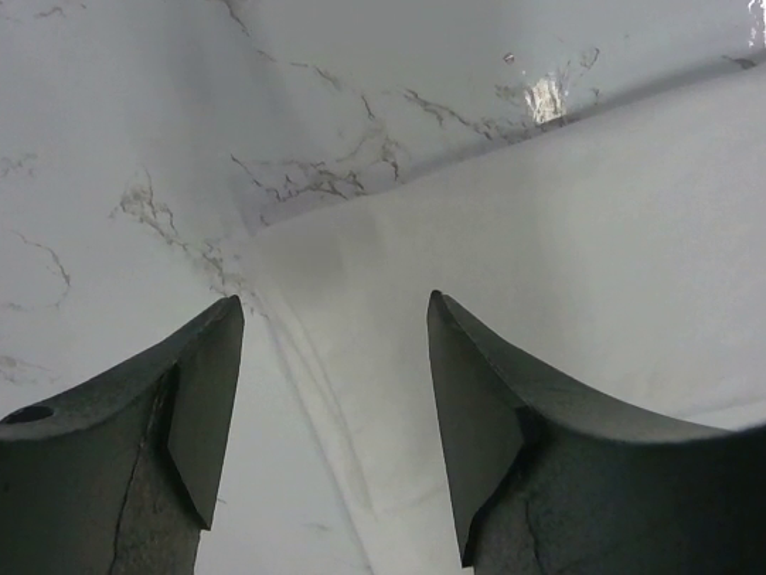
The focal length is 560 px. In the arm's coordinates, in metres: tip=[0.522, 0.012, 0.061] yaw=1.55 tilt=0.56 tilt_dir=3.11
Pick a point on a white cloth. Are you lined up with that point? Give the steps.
White cloth: pixel (615, 242)
Going straight down, the gripper lands at: (332, 250)
Offset right in the picture: about 0.099 m
Offset up in the picture: about 0.001 m
Picture right, in the arm's axes = (cos(yaw), sin(yaw)) = (cos(1.55), sin(1.55)) = (0.021, 1.000)
Picture up, in the arm's axes = (-sin(yaw), cos(yaw)) = (-1.000, 0.021)
Move = offset right * picture right + offset up * picture up = 0.099 * (0.021, 1.000) + 0.001 * (-1.000, 0.021) = (0.001, 0.099) m
Target = tip + move = (0.522, 0.012) + (0.001, 0.099) = (0.523, 0.111) m
Length of the move = sqrt(0.001^2 + 0.099^2) = 0.099 m
Lined up (within 0.02 m)? 0.099 >= 0.02, so no
